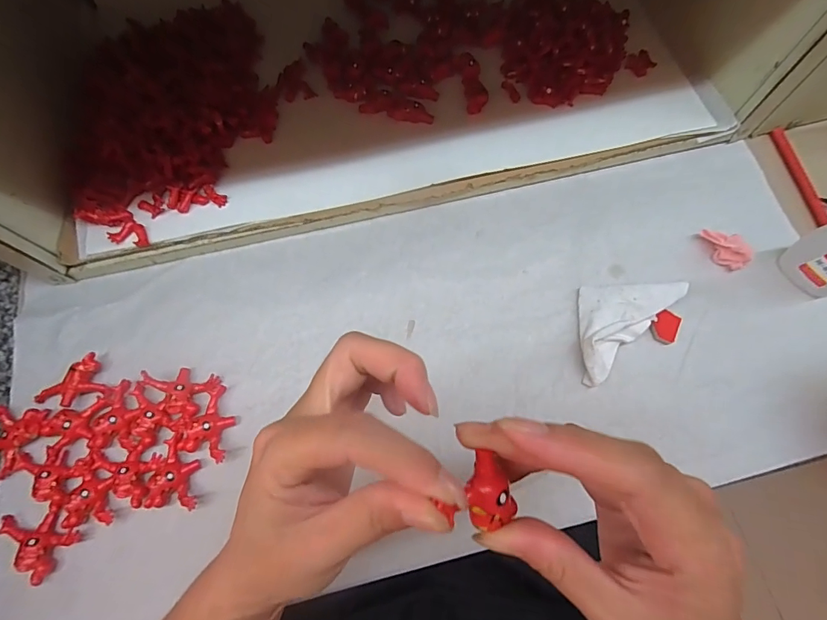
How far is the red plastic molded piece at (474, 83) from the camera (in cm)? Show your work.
Edges: (465, 52), (479, 113)
True size ≈ 5.3 cm
Apparent size = √((479 − 465)² + (113 − 52)²) = 63 px
Focal length ≈ 420 px
Distance = focal length × true size / apparent size = 420 × 5.3 / 63 = 35.3 cm
